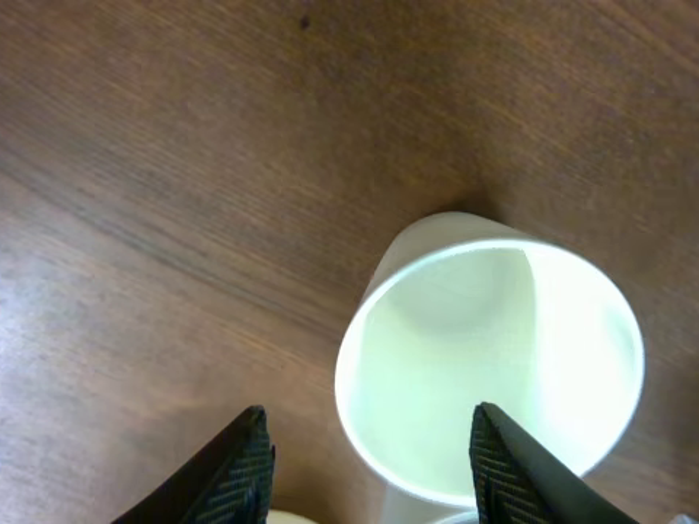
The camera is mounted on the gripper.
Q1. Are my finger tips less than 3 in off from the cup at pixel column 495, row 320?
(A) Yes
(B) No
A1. B

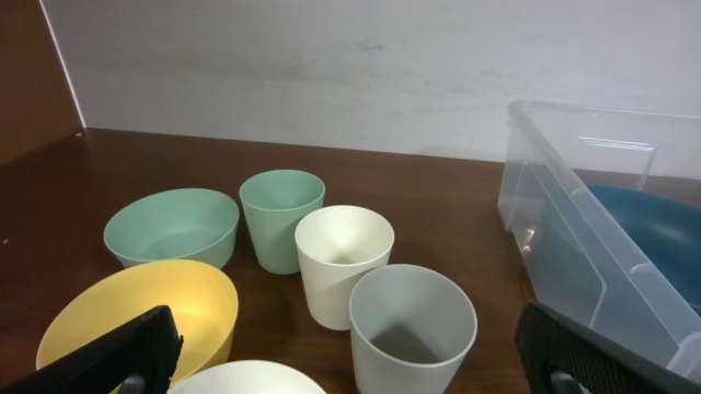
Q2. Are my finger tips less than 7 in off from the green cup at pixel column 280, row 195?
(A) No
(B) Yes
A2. A

